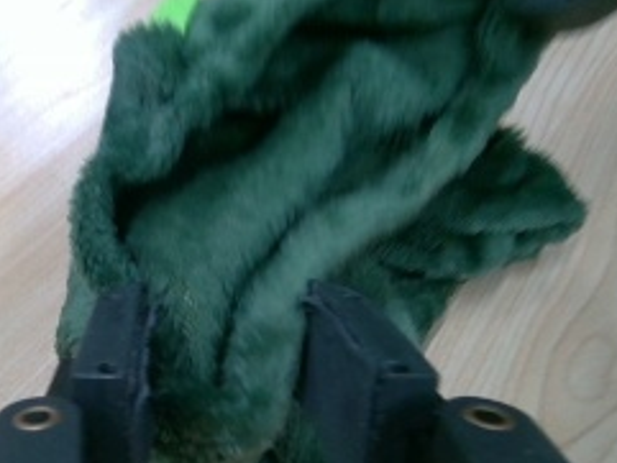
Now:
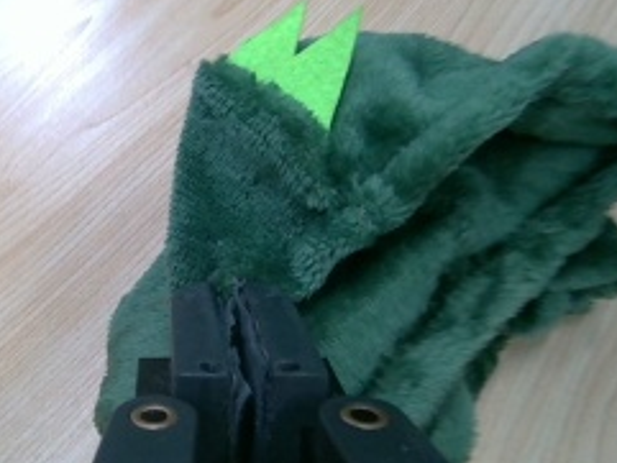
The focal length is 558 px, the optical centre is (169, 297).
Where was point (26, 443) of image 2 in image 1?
out of view
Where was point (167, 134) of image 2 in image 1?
hidden
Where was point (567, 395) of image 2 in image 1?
[515, 338]
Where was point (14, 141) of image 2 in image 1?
out of view
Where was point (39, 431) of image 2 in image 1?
[8, 374]
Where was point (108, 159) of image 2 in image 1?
[84, 126]
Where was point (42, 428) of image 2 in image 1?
[11, 371]
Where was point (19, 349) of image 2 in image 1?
out of view
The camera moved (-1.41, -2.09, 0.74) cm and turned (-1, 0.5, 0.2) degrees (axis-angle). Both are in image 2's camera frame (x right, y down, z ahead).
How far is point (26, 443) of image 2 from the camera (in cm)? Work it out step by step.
In image 1: out of view, so can't triangulate
Depth ≈ 18.3 cm
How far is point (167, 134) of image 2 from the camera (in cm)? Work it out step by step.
In image 1: hidden, so can't triangulate
Depth ≈ 23.9 cm
